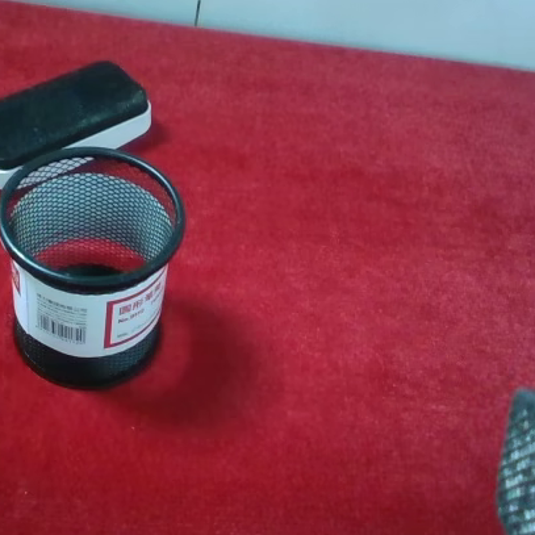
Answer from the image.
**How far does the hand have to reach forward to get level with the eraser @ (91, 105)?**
The eraser @ (91, 105) is 0.423 meters ahead.

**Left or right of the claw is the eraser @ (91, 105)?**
My answer: left.

